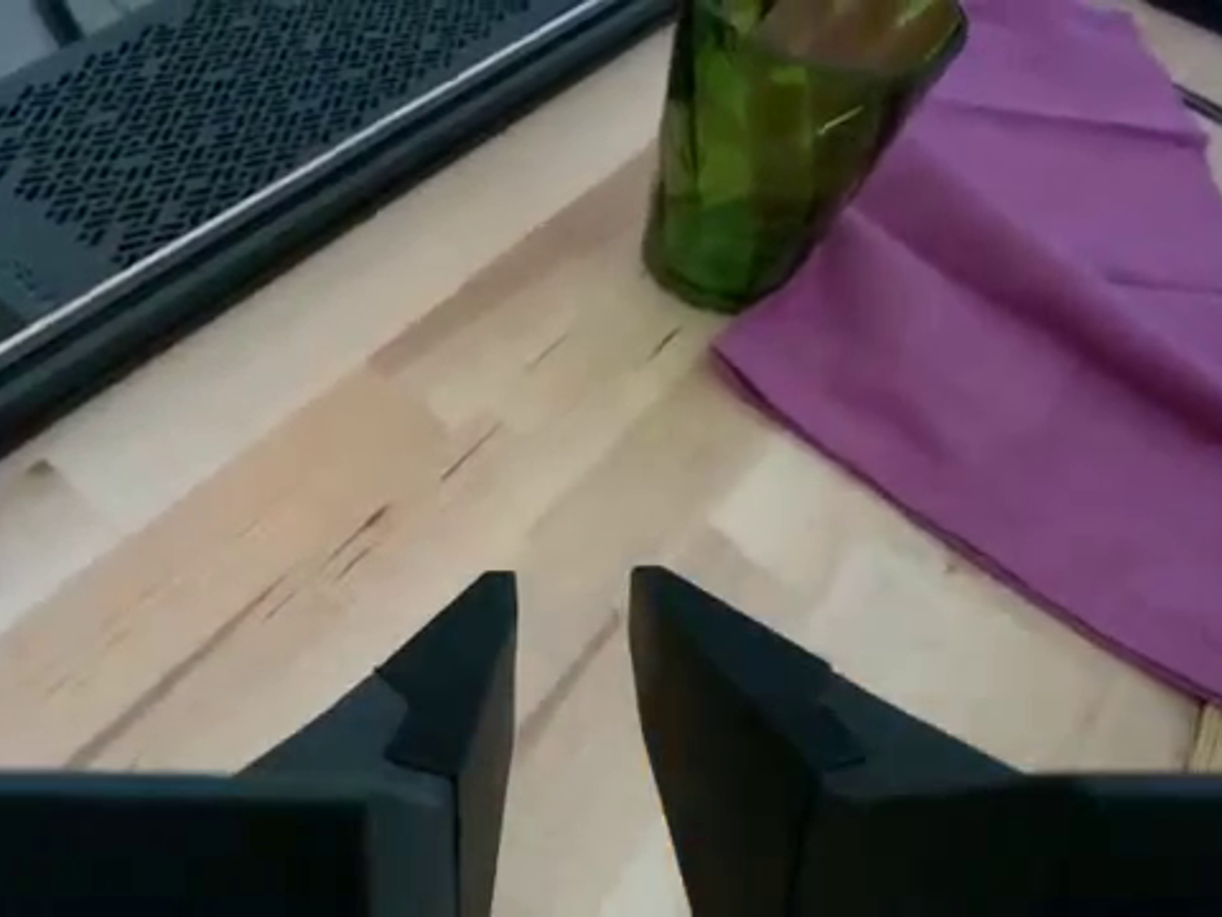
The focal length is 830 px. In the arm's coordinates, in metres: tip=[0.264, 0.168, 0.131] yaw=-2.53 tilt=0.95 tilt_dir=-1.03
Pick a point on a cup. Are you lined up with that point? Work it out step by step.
Cup: pixel (777, 128)
Going straight down, the gripper lands at: (494, 822)
Offset right in the picture ≈ 0.079 m
Offset up in the picture ≈ 0.186 m
Picture right, in the arm's axes = (cos(yaw), sin(yaw)) = (cos(-2.53), sin(-2.53)) = (-0.819, -0.574)
Picture up, in the arm's axes = (-sin(yaw), cos(yaw)) = (0.574, -0.819)
Move = offset right * picture right + offset up * picture up = 0.079 * (-0.819, -0.574) + 0.186 * (0.574, -0.819) = (0.042, -0.198) m
New position = tip + move = (0.264, 0.168) + (0.042, -0.198) = (0.306, -0.030) m
Length of the move = sqrt(0.042^2 + (-0.198)^2) = 0.202 m
Lined up (within 0.02 m)? 0.202 >= 0.02, so no
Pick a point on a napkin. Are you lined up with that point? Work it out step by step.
Napkin: pixel (1057, 383)
Going straight down, the gripper lands at: (494, 822)
Offset right in the picture ≈ 0.224 m
Offset up in the picture ≈ 0.166 m
Picture right, in the arm's axes = (cos(yaw), sin(yaw)) = (cos(-2.53), sin(-2.53)) = (-0.819, -0.574)
Picture up, in the arm's axes = (-sin(yaw), cos(yaw)) = (0.574, -0.819)
Move = offset right * picture right + offset up * picture up = 0.224 * (-0.819, -0.574) + 0.166 * (0.574, -0.819) = (-0.088, -0.265) m
New position = tip + move = (0.264, 0.168) + (-0.088, -0.265) = (0.176, -0.097) m
Length of the move = sqrt((-0.088)^2 + (-0.265)^2) = 0.279 m
Lined up (within 0.02 m)? 0.279 >= 0.02, so no
